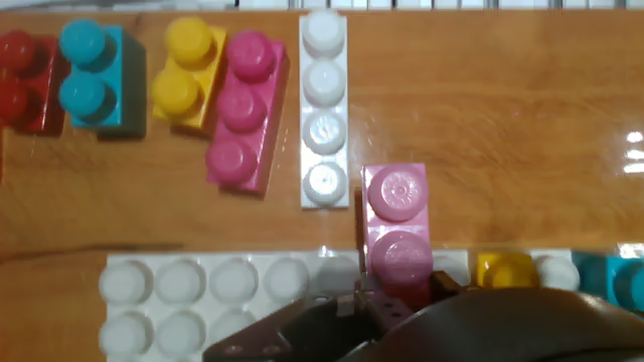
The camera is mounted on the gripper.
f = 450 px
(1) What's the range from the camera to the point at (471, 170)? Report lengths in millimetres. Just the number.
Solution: 259
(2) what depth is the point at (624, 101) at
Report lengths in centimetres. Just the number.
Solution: 26.1
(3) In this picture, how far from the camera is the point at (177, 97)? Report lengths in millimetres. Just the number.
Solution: 214
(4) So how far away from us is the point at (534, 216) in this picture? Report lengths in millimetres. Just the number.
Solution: 255
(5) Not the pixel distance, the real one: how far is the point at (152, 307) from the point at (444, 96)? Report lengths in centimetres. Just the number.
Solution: 19.6
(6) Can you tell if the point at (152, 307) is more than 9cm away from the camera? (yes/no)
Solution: Yes
